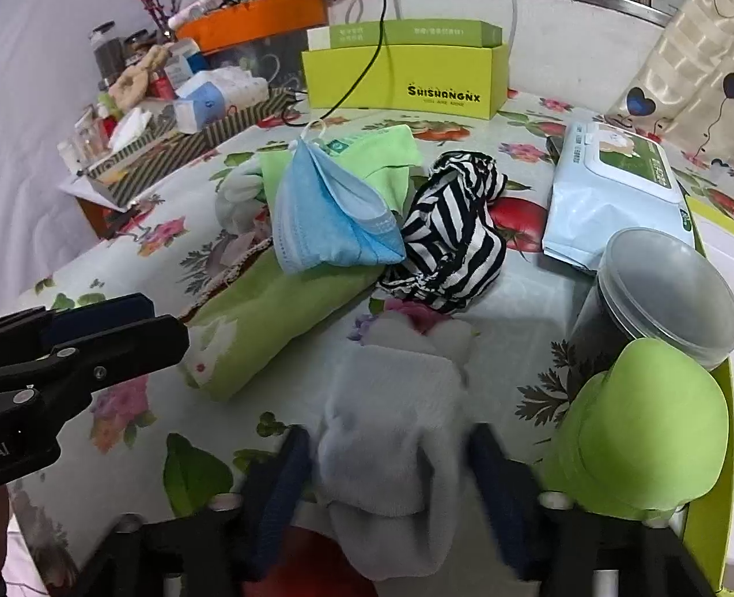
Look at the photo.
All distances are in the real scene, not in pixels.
(1) How far is it from the spot at pixel (97,307) over to the spot at pixel (330,513)? Tell me briefly.
Solution: 135 mm or so.
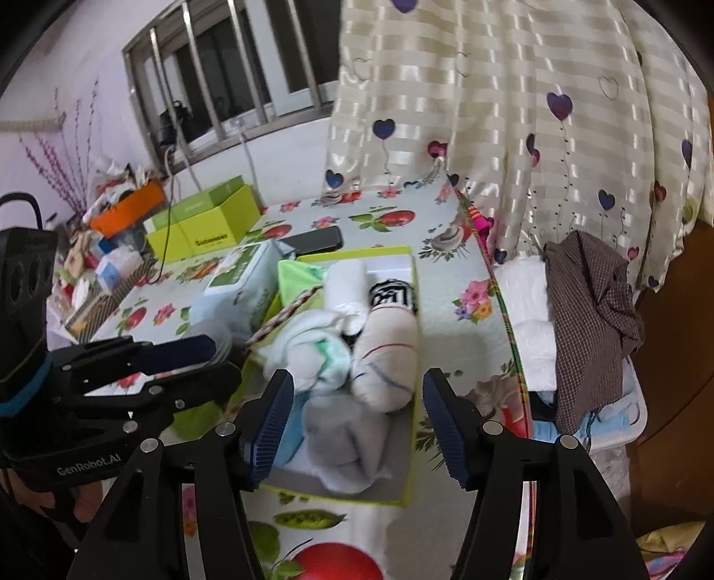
(2) How far is it from the spot at pixel (334,537) over to the spot at pixel (251,284)? Tell me briefly.
Solution: 264 mm or so.
